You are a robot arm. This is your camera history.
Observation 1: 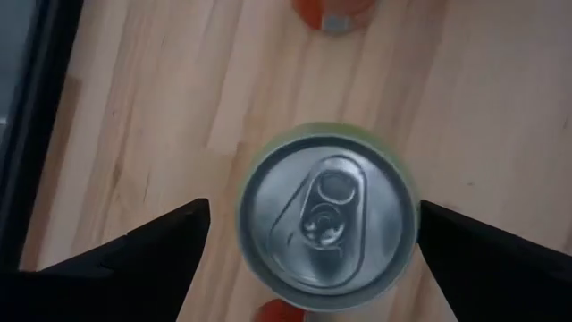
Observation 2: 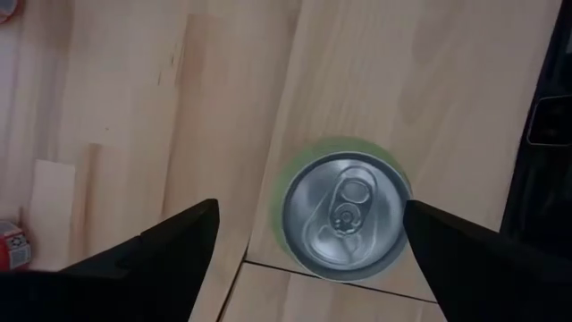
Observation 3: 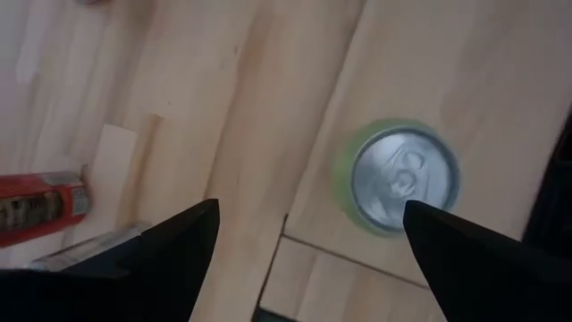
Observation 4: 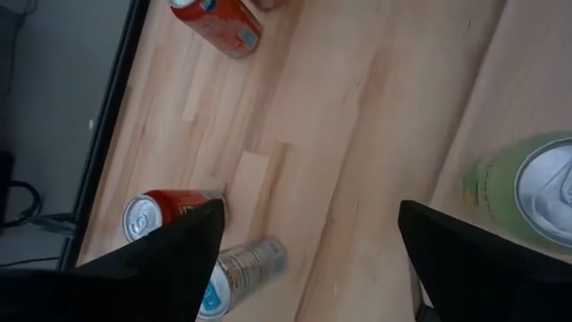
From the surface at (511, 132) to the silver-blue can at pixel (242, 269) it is 271mm.
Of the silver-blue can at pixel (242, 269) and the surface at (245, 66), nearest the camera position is the silver-blue can at pixel (242, 269).
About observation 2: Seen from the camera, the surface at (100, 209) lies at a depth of 289mm.
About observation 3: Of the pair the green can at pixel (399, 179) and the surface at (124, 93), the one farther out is the surface at (124, 93).
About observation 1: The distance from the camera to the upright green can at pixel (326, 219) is 85mm.
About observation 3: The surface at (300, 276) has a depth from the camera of 316mm.
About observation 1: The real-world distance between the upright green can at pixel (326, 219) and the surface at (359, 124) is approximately 130mm.
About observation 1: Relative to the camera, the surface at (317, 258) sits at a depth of 87mm.
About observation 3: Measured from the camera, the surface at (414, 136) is 142mm away.
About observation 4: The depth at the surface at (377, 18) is 348mm.
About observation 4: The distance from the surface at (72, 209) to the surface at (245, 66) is 367mm.
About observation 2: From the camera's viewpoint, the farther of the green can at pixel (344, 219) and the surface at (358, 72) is the surface at (358, 72).
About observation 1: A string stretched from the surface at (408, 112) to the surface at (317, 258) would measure 147mm.
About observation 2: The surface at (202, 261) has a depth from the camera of 91mm.
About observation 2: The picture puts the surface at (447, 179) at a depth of 241mm.
